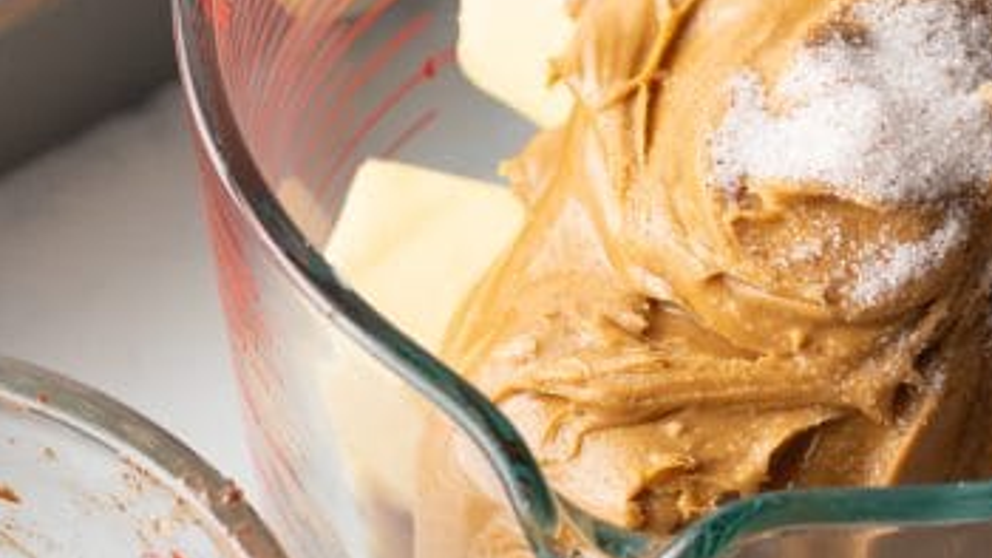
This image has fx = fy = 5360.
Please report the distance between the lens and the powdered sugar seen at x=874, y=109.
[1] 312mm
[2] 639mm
[2]

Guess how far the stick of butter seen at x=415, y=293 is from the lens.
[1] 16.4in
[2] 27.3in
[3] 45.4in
[2]

